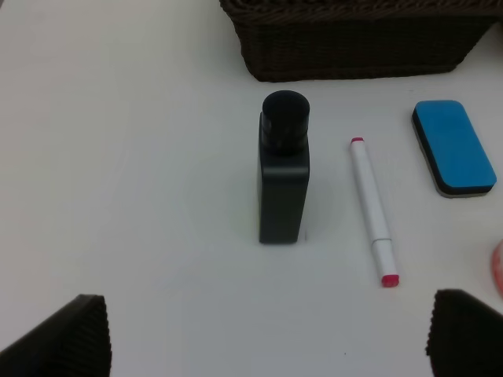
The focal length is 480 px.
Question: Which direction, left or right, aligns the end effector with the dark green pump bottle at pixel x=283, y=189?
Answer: Right

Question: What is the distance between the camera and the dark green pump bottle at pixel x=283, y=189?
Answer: 34.0 cm

